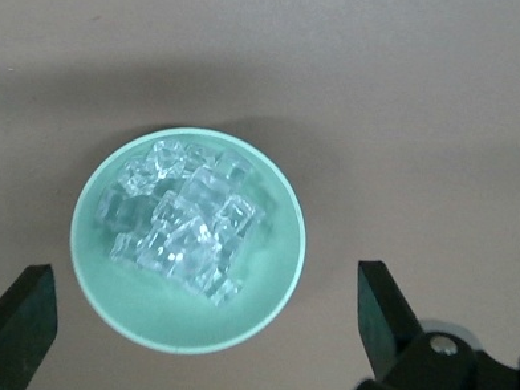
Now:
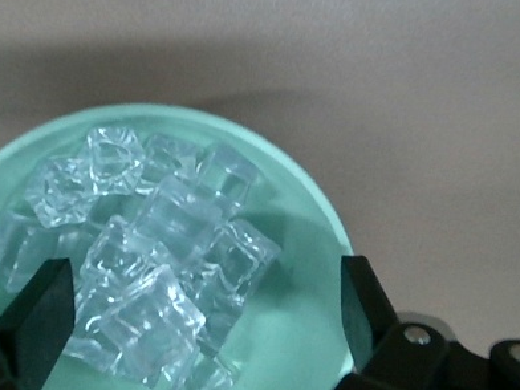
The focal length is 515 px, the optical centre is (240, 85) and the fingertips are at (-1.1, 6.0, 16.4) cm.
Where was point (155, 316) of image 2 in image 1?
[193, 242]
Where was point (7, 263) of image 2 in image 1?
[109, 216]
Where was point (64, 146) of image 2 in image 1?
[140, 151]
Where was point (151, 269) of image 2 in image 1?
[191, 219]
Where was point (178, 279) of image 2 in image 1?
[206, 224]
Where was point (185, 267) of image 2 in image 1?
[209, 218]
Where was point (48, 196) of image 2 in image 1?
[132, 179]
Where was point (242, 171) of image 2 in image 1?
[241, 165]
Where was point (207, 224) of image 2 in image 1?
[222, 194]
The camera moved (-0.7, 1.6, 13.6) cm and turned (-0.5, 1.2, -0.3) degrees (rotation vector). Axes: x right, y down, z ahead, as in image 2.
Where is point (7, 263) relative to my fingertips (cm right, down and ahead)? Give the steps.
Match in image 1: (109, 216)
Lens distortion: small
With the camera's turn undone = (109, 216) rotated by (0.5, -1.2, 0.3) degrees = (97, 211)
Parallax in x = 97 − 7 = 90 px
Pixels from centre = 97 − 240 = -143 px
Depth = (focal length × move right − pixels from centre × move ahead) ÷ parallax = (515 × (-0.7) − (-143) × 13.6) ÷ 90 = (-360.5 − (-1944.8)) ÷ 90 = 1584.3 ÷ 90 = 17.6 cm
Right of the camera = (x − centre x) × depth ÷ focal length = (7 − 240) × 17.6 ÷ 515 = -8.0 cm
Down from the camera = (y − centre y) × depth ÷ focal length = (263 − 85) × 17.6 ÷ 515 = 6.1 cm
Offset = (right, down, depth) − fingertips = (-8.0, 6.1, 17.6) − (-1.1, 6.0, 16.4) = (-6.9, 0.1, 1.2) cm
If I closed now, would that point be between the fingertips? no
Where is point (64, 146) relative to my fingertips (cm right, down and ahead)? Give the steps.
Match in image 1: (140, 151)
Lens distortion: small
With the camera's turn undone = (140, 151) rotated by (0.5, -1.2, 0.3) degrees = (129, 146)
Parallax in x = 129 − 64 = 65 px
Pixels from centre = 129 − 240 = -111 px
Depth = (focal length × move right − pixels from centre × move ahead) ÷ parallax = (515 × (-0.7) − (-111) × 13.6) ÷ 65 = (-360.5 − (-1509.6)) ÷ 65 = 1149.1 ÷ 65 = 17.7 cm
Right of the camera = (x − centre x) × depth ÷ focal length = (64 − 240) × 17.7 ÷ 515 = -6.0 cm
Down from the camera = (y − centre y) × depth ÷ focal length = (146 − 85) × 17.7 ÷ 515 = 2.1 cm
Offset = (right, down, depth) − fingertips = (-6.0, 2.1, 17.7) − (-1.1, 6.0, 16.4) = (-4.9, -3.9, 1.3) cm
If I closed now, would that point be between the fingertips? no
